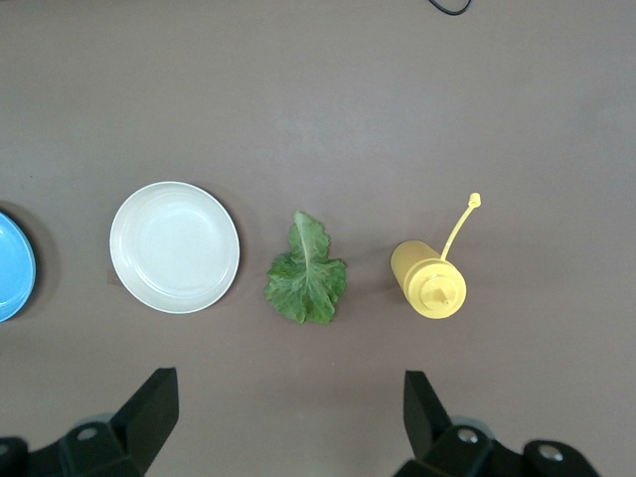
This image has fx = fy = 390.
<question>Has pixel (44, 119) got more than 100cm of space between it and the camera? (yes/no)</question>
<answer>no</answer>
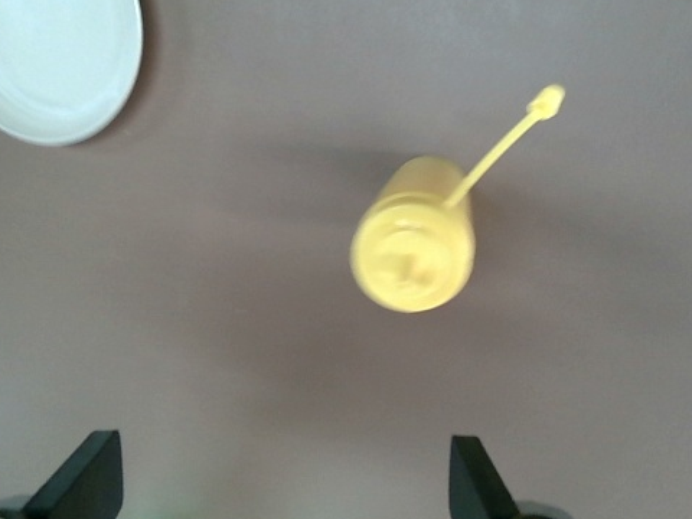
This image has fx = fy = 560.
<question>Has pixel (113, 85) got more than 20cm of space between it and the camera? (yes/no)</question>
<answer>yes</answer>
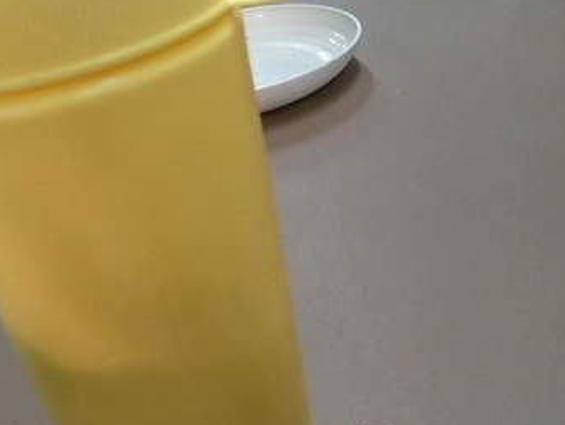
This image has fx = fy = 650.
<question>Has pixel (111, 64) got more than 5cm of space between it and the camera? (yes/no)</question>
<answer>yes</answer>
